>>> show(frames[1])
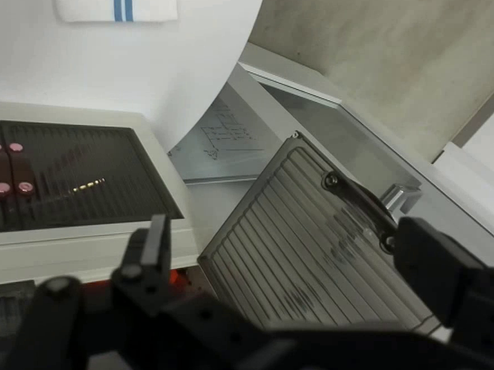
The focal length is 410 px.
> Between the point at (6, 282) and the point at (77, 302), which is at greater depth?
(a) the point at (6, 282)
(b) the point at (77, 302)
a
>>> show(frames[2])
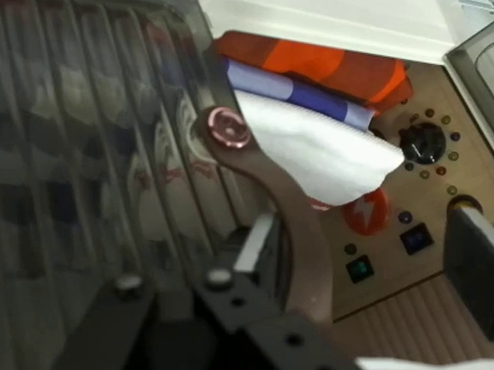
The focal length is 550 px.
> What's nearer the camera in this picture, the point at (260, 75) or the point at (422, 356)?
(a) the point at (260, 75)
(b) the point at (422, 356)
a
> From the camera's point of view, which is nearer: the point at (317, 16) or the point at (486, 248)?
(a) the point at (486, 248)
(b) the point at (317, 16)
a
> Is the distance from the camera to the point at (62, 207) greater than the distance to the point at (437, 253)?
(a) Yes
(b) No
b
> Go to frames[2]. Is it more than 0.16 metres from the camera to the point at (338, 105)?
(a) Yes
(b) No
a
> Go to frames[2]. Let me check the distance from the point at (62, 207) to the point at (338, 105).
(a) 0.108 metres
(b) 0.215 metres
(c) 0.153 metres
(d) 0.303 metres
b
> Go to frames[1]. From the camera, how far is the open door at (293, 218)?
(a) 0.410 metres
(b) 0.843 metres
a
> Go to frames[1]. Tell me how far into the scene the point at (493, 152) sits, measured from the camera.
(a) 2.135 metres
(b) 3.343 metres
b
